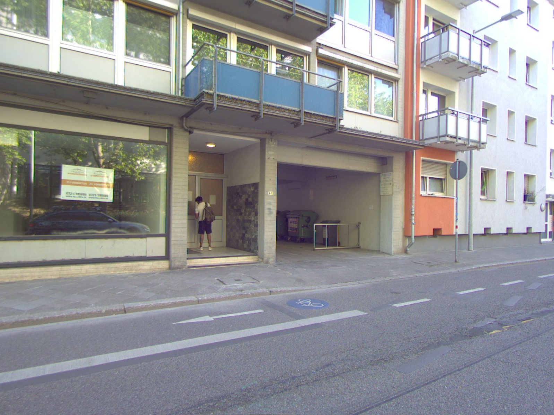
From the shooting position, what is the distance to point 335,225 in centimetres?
1322

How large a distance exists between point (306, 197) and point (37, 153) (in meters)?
11.3

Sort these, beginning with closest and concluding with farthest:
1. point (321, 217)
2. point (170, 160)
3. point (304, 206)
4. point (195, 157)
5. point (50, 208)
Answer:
point (170, 160)
point (195, 157)
point (321, 217)
point (304, 206)
point (50, 208)

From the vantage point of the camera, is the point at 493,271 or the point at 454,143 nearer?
the point at 493,271

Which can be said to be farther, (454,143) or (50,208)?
(50,208)

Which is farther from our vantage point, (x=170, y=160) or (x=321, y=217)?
(x=321, y=217)

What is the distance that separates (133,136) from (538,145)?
64.6 ft

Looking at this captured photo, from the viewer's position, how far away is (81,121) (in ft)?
23.3

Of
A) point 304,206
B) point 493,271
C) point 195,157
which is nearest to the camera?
point 493,271

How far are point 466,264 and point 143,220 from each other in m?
9.93

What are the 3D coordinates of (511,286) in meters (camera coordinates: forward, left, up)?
(7.53, -5.03, -1.63)

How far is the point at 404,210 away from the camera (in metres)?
12.5

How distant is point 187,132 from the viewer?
8923 mm

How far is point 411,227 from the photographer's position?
1250 cm

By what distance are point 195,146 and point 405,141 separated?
22.3ft

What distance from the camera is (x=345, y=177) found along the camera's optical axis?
14.5 meters

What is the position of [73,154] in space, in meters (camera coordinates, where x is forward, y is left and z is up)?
(12.47, 7.62, 1.92)

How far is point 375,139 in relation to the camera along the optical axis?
35.5ft

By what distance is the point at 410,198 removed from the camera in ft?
40.2

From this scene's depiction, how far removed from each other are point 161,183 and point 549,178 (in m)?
20.4

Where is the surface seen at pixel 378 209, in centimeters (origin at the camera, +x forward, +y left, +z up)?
(1270, -374, -8)

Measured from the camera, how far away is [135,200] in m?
11.5

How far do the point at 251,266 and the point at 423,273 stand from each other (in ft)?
15.0
